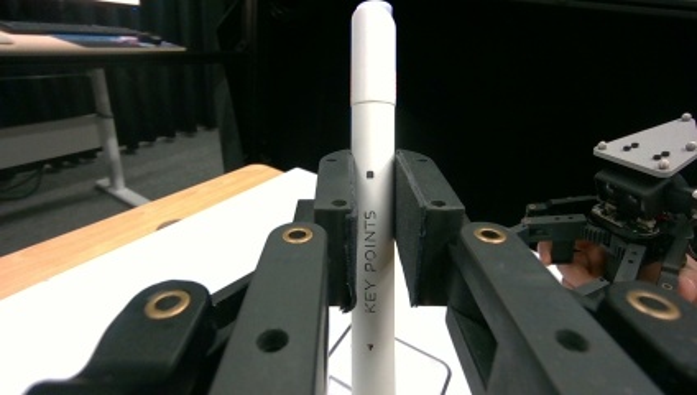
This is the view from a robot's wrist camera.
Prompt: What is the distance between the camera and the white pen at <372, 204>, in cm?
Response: 9.7 cm.

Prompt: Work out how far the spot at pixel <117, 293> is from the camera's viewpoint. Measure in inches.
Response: 13.4 in.

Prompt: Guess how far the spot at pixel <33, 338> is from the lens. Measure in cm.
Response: 29.0 cm.

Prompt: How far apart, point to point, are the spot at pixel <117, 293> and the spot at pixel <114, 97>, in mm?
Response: 2248 mm.

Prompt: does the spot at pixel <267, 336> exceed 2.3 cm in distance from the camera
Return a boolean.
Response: True

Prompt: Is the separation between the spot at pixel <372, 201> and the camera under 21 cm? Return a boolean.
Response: True

